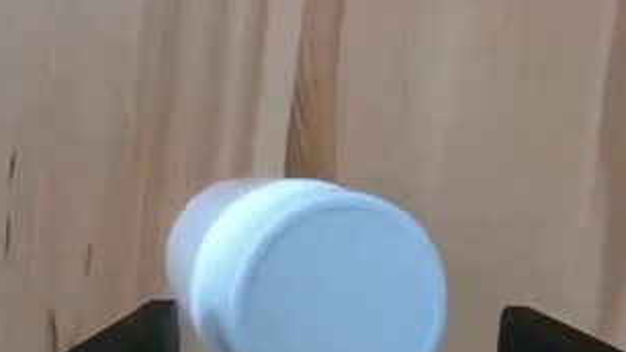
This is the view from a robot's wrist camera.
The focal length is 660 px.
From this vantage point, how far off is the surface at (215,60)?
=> The surface at (215,60) sits about 16 cm away.
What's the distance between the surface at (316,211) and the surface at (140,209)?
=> approx 7 cm
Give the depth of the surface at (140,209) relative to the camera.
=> The camera is 16 cm from the surface at (140,209).
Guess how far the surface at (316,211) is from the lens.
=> Roughly 10 cm.
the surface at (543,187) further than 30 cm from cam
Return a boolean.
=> False
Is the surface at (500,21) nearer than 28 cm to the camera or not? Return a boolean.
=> True
